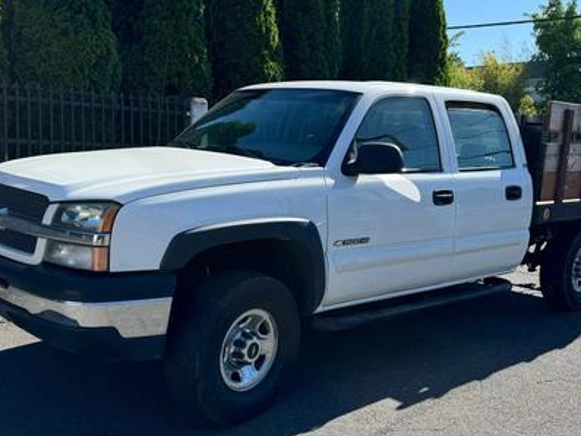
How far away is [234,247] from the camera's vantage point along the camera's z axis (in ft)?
13.5

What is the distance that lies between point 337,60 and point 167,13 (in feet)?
13.4

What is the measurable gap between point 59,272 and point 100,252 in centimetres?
27

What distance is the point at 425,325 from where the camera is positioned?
6.35 meters

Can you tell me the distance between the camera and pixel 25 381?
4.68 metres

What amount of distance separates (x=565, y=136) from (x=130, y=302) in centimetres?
454

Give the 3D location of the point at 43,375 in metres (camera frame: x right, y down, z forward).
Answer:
(-1.65, 1.05, 4.79)

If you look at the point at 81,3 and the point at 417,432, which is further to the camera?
the point at 81,3

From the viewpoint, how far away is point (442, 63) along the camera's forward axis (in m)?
15.8

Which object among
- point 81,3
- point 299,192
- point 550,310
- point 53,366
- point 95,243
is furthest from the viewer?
point 81,3

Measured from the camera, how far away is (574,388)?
488 centimetres

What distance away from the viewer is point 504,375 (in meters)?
5.12

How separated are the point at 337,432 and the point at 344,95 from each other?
2220 mm

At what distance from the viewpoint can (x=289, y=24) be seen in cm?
1294

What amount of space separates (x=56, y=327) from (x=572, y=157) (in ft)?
16.3

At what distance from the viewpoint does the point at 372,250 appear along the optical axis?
461 centimetres

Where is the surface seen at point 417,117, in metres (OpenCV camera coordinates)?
(0.93, -0.73, 5.18)

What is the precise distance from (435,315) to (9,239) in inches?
161

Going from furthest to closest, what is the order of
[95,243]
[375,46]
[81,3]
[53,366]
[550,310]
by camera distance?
[375,46] → [81,3] → [550,310] → [53,366] → [95,243]

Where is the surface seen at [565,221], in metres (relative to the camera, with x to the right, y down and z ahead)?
(2.70, 0.04, 6.89)

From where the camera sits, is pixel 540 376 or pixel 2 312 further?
pixel 540 376

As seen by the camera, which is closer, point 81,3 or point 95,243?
point 95,243

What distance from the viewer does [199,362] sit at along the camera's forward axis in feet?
12.4
